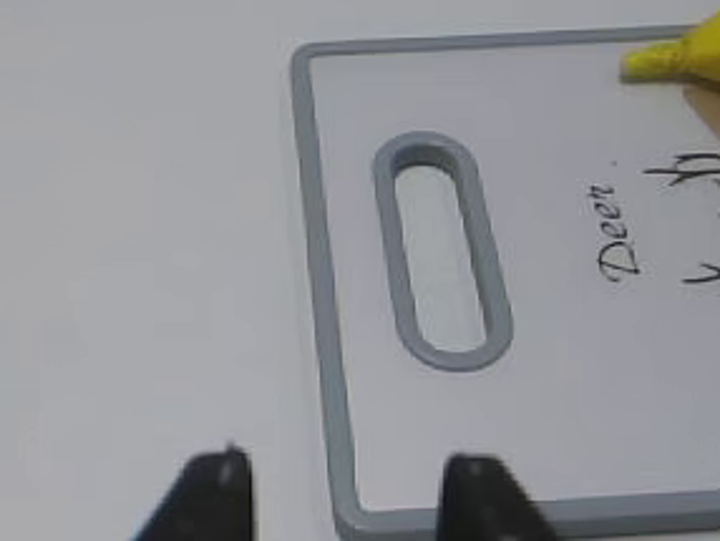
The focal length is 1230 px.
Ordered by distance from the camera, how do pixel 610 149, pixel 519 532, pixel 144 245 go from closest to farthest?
pixel 519 532, pixel 144 245, pixel 610 149

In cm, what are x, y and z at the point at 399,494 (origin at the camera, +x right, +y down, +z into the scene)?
(1.2, 6.8, 38.1)

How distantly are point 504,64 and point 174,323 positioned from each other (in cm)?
18.2

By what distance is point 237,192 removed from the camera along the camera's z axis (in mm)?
467

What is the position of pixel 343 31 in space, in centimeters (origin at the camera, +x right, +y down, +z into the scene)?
(-0.7, -10.4, 53.0)

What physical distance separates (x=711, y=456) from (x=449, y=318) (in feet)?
0.31

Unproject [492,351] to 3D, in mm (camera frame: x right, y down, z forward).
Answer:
(44, 27, 416)

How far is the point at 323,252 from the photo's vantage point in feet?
1.46

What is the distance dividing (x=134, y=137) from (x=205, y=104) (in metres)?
0.03

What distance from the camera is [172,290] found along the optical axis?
1.432 feet

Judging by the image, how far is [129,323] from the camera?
0.43 meters

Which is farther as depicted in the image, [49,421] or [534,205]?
[534,205]

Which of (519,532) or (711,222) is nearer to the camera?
(519,532)

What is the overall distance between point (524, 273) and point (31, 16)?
250 mm

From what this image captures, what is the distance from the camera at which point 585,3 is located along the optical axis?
544mm

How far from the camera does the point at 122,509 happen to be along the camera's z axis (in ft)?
1.25

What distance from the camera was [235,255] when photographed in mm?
447

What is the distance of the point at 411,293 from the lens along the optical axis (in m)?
0.43

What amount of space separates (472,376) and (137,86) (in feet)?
0.64

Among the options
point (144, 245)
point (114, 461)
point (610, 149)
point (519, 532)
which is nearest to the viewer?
point (519, 532)

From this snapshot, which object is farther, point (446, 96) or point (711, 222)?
point (446, 96)

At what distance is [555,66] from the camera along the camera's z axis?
510 millimetres

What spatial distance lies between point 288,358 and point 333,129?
0.11m
